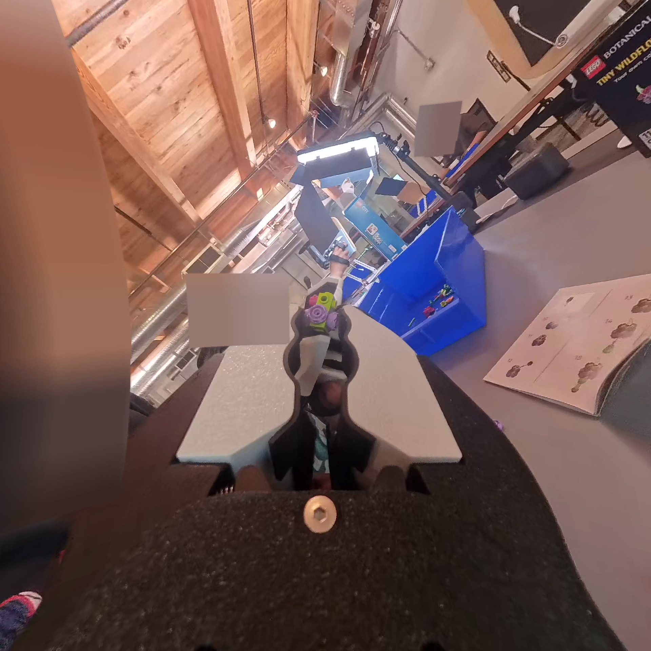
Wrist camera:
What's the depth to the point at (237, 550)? ~4.5 centimeters
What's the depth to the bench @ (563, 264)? ~29.4 centimeters
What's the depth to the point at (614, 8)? ~33.3 centimeters
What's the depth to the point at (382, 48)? ~448.9 centimeters
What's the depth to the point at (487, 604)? ~4.0 centimeters
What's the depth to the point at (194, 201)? ~435.9 centimeters
